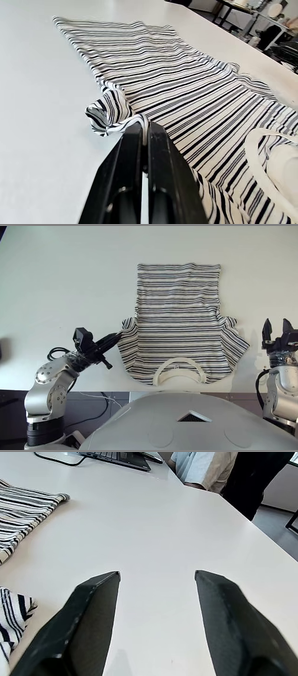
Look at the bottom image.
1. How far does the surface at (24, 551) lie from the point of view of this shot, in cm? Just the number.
20.8
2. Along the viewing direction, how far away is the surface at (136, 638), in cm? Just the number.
15.7
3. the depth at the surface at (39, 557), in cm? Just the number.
20.7
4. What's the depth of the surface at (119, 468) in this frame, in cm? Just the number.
56.6
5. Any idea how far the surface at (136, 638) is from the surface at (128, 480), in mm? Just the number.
458
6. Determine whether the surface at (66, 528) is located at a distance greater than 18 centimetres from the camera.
Yes
